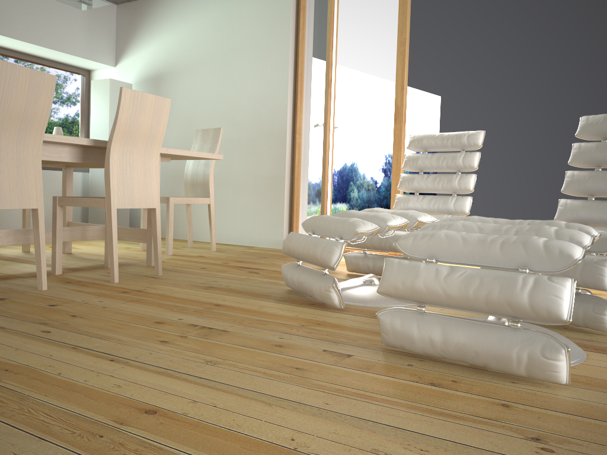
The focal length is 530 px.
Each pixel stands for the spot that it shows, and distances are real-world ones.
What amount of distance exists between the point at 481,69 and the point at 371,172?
22490 millimetres

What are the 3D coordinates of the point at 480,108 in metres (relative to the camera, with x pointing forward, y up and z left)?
(3.94, 0.77, -1.33)

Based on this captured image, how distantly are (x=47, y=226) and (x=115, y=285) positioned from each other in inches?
110

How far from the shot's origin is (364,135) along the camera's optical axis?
25759 mm

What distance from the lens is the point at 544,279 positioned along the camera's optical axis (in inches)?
55.8

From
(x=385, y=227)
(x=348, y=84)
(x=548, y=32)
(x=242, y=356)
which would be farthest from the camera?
(x=348, y=84)

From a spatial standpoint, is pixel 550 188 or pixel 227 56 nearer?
pixel 550 188

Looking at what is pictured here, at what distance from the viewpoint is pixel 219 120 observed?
16.3 ft

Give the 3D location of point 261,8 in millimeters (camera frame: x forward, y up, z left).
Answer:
(4716, 1824, 375)

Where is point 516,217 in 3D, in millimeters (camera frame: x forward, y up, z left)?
(3835, -39, -1551)

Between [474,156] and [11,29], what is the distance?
13.4 ft

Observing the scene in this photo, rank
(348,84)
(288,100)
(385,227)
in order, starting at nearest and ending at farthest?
(385,227), (288,100), (348,84)

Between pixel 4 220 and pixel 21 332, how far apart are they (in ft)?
11.1

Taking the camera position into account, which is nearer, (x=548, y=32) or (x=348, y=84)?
(x=548, y=32)

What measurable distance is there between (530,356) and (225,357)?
862mm

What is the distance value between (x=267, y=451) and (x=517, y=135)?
340 cm

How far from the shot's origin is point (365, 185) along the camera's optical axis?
1023 inches

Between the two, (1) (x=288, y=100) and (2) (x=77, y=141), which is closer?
(2) (x=77, y=141)

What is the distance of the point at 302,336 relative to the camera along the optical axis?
1841 mm

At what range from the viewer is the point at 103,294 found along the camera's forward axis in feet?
8.05

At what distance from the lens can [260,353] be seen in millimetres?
1630

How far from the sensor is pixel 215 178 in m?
5.00

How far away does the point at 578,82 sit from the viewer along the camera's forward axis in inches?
143
